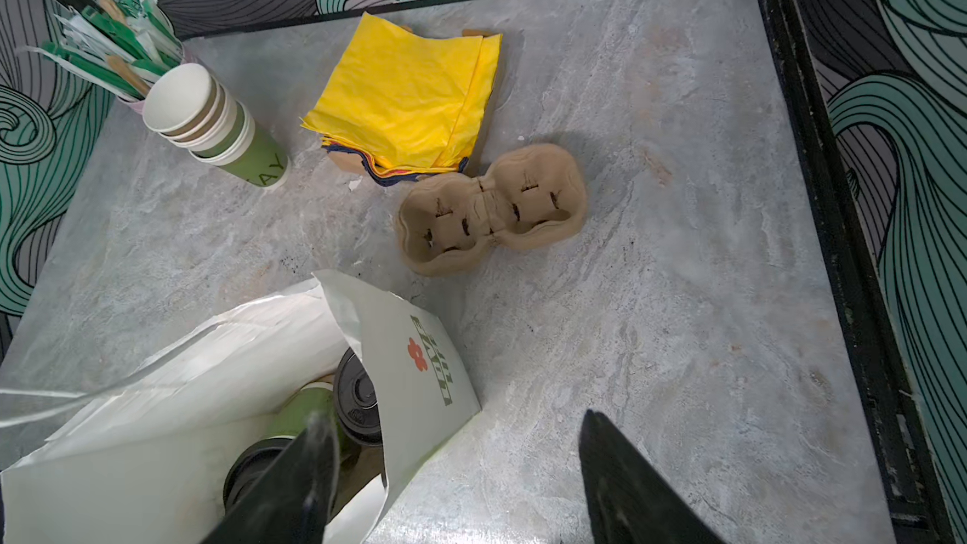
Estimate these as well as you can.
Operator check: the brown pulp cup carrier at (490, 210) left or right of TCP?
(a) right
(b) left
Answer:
a
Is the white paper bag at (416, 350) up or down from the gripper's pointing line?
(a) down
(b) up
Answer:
a
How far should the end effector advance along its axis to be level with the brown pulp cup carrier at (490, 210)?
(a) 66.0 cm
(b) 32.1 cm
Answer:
b
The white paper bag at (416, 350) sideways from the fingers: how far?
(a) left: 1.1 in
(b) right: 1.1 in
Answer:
a
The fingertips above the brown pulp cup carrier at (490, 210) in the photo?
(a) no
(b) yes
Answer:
a
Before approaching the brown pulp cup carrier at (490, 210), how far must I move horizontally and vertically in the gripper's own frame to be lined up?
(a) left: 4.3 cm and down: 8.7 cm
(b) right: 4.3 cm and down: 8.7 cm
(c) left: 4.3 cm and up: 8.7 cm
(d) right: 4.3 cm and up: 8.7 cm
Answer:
b
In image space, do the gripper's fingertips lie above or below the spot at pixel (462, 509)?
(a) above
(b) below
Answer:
a
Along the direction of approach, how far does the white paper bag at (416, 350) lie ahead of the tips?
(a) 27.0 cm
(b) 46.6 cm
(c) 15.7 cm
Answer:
c
